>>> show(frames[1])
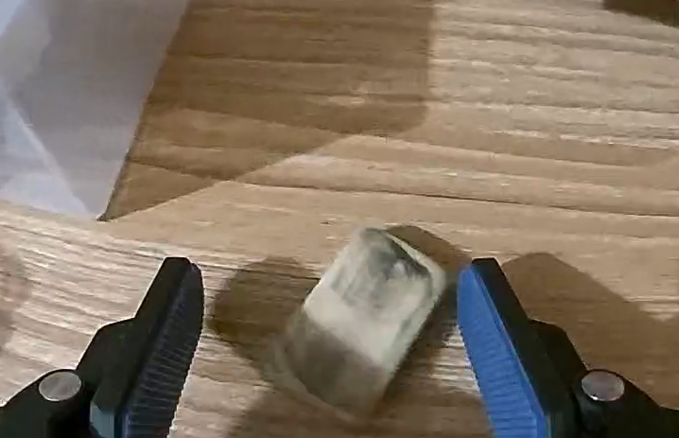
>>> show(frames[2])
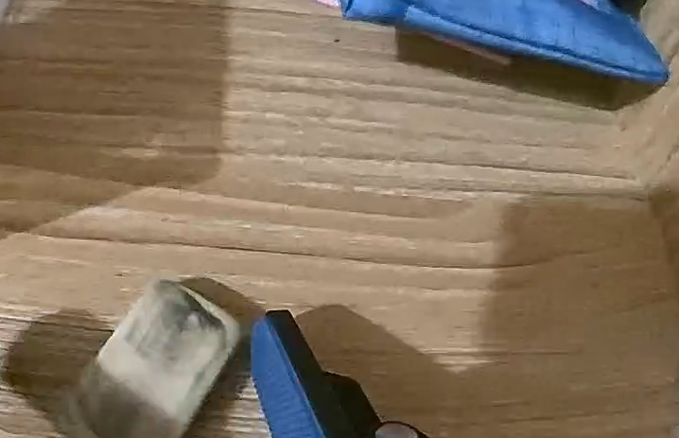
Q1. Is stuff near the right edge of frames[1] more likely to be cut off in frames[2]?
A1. No

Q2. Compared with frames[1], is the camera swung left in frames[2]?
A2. No

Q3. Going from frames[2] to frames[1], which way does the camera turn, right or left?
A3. Left

